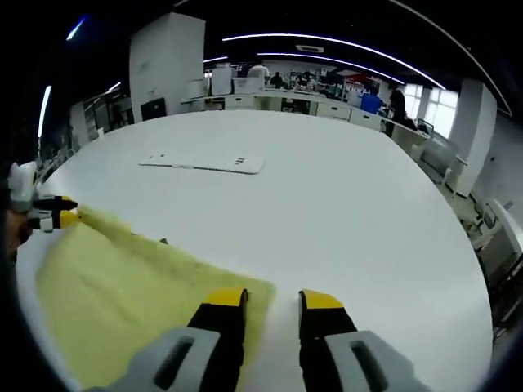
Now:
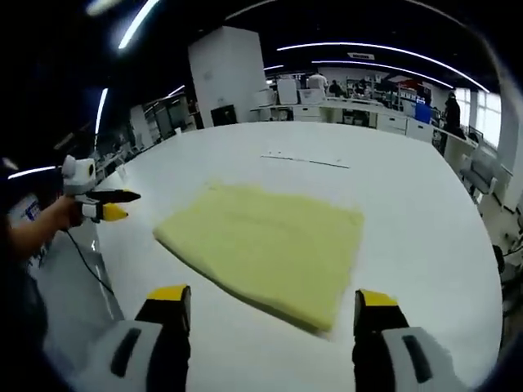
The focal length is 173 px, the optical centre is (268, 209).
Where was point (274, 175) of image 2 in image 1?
[133, 199]
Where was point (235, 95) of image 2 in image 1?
[169, 87]
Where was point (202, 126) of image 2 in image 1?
[132, 123]
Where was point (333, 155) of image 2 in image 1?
[236, 153]
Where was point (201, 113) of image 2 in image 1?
[133, 108]
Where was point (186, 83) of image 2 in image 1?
[124, 76]
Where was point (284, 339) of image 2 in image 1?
out of view
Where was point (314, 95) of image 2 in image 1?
[249, 85]
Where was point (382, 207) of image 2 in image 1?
[312, 271]
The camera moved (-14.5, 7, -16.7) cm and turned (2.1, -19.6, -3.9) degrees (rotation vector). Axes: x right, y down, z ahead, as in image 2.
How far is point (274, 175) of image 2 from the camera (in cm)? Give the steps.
In image 1: (133, 199)
Lens distortion: too large to triangulate
Depth ≈ 44.1 cm
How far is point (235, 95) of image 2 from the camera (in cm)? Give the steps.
In image 1: (169, 87)
Lens distortion: too large to triangulate
Depth ≈ 250.2 cm
